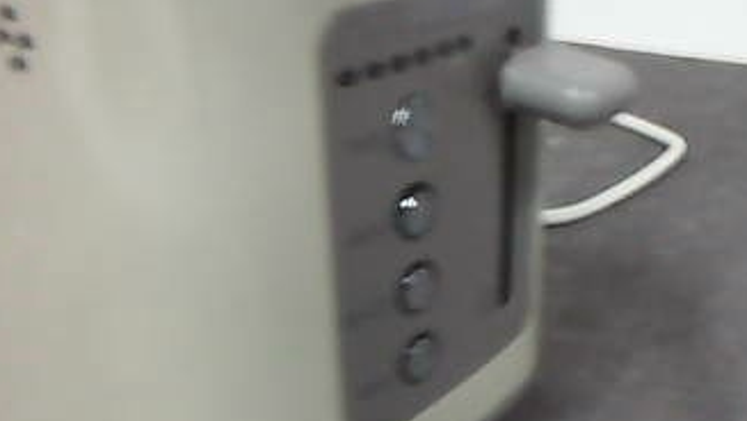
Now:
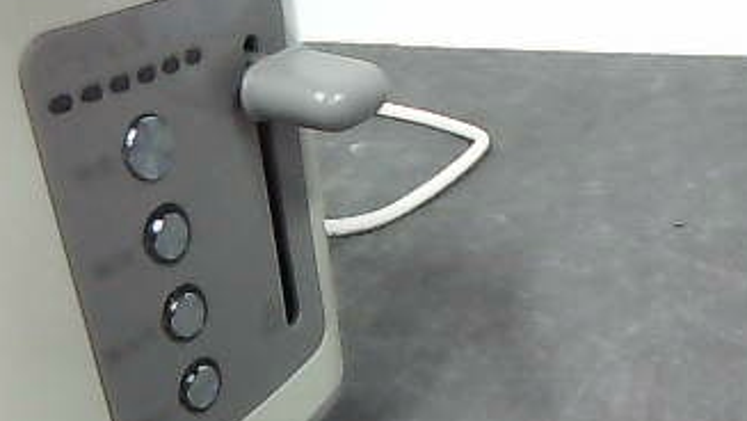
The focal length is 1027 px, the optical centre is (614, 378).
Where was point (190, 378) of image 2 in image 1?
[411, 350]
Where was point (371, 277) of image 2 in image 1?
[561, 271]
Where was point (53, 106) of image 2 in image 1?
[340, 79]
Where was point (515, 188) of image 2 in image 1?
[705, 197]
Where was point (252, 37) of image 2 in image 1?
[515, 30]
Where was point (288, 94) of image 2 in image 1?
[542, 88]
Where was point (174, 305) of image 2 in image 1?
[408, 279]
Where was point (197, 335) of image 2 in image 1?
[423, 309]
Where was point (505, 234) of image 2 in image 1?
[693, 242]
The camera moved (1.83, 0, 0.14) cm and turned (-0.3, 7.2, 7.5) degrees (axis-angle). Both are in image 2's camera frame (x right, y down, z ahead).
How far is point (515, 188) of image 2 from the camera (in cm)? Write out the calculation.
In image 1: (705, 197)
Lens distortion: small
Corrected for the turn = (705, 197) rotated by (0.3, -7.2, -7.5) degrees = (551, 190)
Shift in x = 551 - 515 = 36 px
Pixels from centre = 551 - 614 = -63 px
Depth = (focal length * move right - pixels from centre * move ahead) / shift = (1027 * 1.83 - (-63) * 0.14) / 36 = (1879.41 - (-8.82)) / 36 = 1888.23 / 36 = 52.5 cm
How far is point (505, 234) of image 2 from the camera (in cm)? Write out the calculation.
In image 1: (693, 242)
Lens distortion: small
Corrected for the turn = (693, 242) rotated by (0.3, -7.2, -7.5) degrees = (545, 236)
Shift in x = 545 - 505 = 40 px
Pixels from centre = 545 - 614 = -69 px
Depth = (focal length * move right - pixels from centre * move ahead) / shift = (1027 * 1.83 - (-69) * 0.14) / 40 = (1879.41 - (-9.66)) / 40 = 1889.07 / 40 = 47.2 cm
